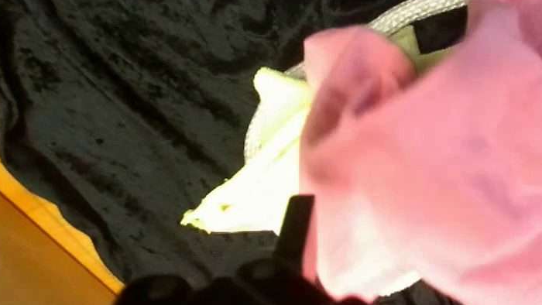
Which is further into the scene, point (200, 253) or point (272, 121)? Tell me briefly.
Point (200, 253).

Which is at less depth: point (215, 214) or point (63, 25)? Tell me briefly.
The nearer one is point (215, 214).

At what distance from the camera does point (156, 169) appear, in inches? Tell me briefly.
Roughly 18.9 in.

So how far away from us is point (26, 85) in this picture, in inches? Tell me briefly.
It's roughly 18.7 in from the lens.

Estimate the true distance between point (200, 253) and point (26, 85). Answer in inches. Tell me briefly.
Around 7.7 in.

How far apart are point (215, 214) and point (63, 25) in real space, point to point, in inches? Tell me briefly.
roughly 7.2 in

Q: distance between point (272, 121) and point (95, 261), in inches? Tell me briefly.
My estimate is 12.2 in.

